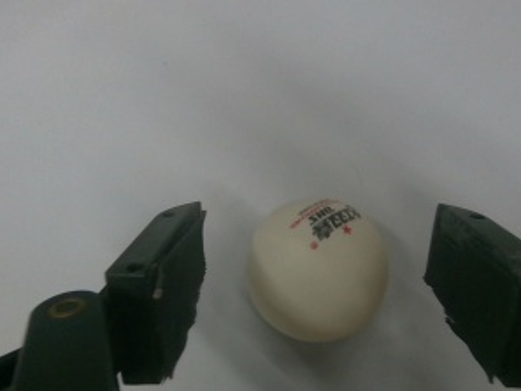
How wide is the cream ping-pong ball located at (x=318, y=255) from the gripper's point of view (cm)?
About 3.5 cm across.

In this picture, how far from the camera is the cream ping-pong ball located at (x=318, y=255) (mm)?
The camera is 91 mm from the cream ping-pong ball located at (x=318, y=255).

